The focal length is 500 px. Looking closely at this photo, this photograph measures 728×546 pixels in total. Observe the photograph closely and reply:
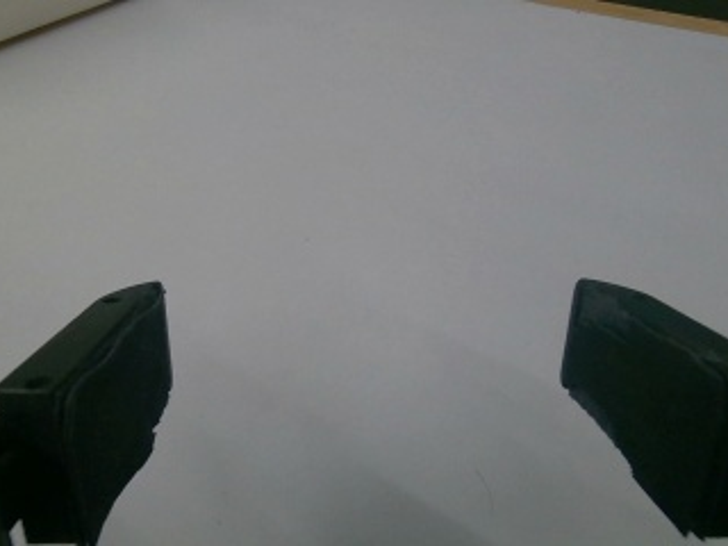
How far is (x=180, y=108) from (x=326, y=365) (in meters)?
0.181

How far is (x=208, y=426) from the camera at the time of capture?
13.8 centimetres

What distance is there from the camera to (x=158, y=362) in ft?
0.281

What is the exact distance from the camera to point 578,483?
5.32 inches

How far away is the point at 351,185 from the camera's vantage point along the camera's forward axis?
21.9 cm

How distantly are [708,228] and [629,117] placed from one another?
0.090 m

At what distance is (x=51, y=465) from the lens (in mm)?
59

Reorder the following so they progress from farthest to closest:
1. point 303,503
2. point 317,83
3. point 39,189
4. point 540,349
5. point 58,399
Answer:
1. point 317,83
2. point 39,189
3. point 540,349
4. point 303,503
5. point 58,399

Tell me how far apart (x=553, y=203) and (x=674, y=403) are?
0.515 feet

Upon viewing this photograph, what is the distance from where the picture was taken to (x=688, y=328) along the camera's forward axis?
7.8cm

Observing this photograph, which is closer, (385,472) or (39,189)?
(385,472)

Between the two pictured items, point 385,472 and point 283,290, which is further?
point 283,290

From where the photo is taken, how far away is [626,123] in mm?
269

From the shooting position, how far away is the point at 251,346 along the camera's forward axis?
157mm

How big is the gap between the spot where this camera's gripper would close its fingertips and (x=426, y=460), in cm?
5.3

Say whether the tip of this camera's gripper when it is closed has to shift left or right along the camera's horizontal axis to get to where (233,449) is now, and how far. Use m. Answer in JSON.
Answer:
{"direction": "left", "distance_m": 0.036}

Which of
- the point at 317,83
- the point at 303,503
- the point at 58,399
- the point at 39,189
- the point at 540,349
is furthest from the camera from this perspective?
the point at 317,83

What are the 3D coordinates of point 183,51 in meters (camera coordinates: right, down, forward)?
(-0.117, -0.144, 0.310)

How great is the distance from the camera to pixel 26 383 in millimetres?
59

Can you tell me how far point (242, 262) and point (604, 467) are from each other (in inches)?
5.18

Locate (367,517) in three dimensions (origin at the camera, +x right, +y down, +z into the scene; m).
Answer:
(0.001, 0.061, 0.124)

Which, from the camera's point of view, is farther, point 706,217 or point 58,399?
point 706,217

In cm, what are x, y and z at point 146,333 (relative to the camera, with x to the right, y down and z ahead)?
(-3.7, 1.0, 8.2)

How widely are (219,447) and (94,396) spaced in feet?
0.250

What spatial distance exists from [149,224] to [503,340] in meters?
0.142

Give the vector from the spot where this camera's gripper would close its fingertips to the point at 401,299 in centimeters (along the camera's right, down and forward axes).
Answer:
(1.3, 0.3, 6.3)

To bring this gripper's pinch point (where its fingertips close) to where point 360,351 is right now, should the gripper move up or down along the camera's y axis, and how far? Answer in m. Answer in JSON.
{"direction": "down", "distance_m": 0.019}
